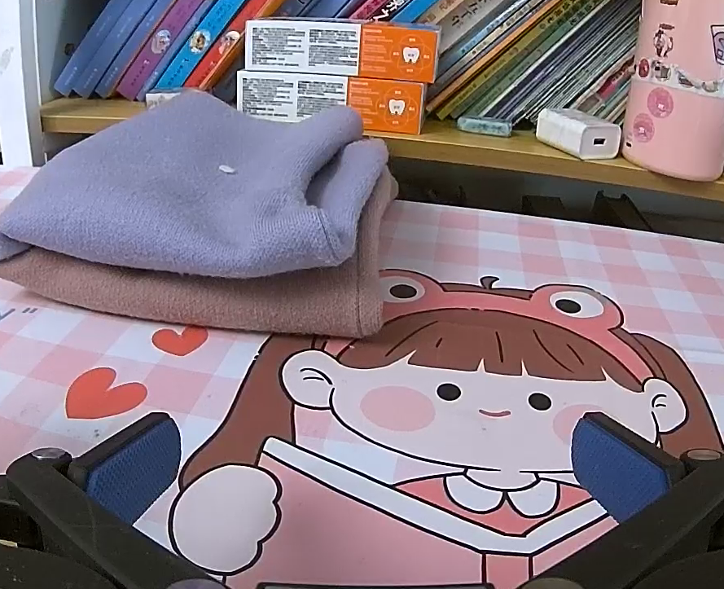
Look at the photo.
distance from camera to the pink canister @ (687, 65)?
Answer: 14.0 in
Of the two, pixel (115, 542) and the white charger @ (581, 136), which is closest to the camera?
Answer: pixel (115, 542)
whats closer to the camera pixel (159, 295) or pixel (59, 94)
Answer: pixel (159, 295)
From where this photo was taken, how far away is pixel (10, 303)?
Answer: 11.0 in
